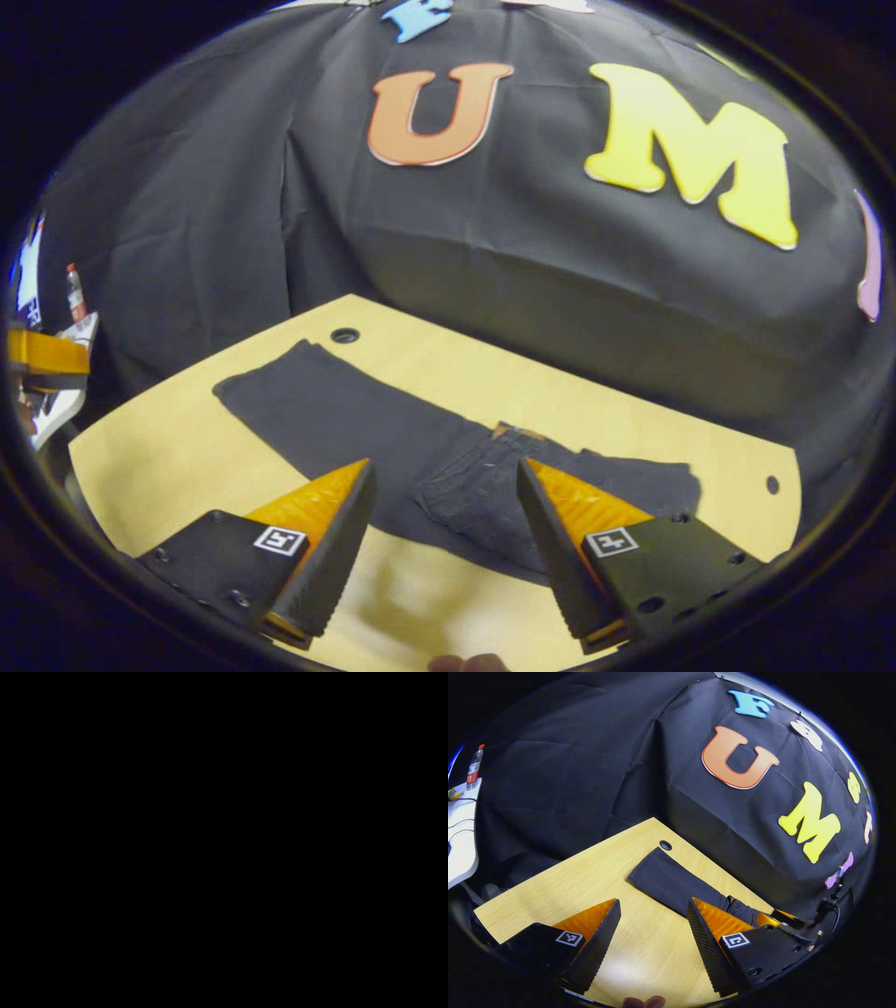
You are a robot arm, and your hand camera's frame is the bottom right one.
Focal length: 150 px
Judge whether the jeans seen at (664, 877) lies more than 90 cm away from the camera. Nope
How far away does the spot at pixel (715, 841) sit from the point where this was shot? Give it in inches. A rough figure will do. 26 in
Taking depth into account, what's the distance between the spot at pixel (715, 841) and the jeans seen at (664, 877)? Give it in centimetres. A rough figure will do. 36 cm
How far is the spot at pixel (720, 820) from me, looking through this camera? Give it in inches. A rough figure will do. 24 in
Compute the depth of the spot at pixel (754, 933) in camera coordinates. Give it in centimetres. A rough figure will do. 7 cm
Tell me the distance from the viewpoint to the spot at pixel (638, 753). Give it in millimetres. 592 mm
